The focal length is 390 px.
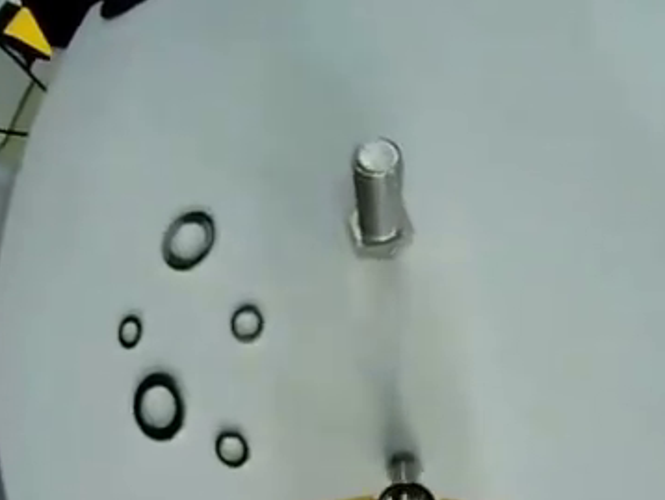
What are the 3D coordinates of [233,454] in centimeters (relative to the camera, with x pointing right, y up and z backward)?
(-5.1, -9.5, -16.7)

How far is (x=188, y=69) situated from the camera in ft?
0.902

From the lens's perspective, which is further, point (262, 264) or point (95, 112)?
point (95, 112)

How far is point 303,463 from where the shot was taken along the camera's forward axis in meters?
0.162

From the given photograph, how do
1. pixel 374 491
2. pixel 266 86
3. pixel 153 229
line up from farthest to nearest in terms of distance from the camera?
1. pixel 266 86
2. pixel 153 229
3. pixel 374 491

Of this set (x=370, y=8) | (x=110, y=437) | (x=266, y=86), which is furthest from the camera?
(x=370, y=8)

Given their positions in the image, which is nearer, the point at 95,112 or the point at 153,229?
the point at 153,229

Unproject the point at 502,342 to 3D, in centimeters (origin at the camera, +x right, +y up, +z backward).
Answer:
(8.0, -4.2, -17.0)

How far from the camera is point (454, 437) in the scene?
15.7 cm

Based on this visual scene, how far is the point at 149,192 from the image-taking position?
0.762 feet

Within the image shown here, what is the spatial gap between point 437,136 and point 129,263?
19.3 centimetres

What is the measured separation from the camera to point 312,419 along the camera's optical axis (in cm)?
16.9

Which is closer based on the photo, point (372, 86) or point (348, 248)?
point (348, 248)

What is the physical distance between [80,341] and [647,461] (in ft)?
1.088

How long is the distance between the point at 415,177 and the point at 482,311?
0.080 meters

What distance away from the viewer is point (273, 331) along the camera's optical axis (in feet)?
0.614

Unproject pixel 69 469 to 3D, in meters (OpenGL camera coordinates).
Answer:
(-0.168, -0.119, -0.175)

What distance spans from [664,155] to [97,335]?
1.268 ft

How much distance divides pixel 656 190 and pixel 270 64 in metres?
0.274

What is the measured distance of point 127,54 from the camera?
0.306 m

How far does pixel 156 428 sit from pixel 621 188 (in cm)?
29.9

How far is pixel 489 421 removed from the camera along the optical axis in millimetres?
157

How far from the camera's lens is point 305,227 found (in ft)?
0.675
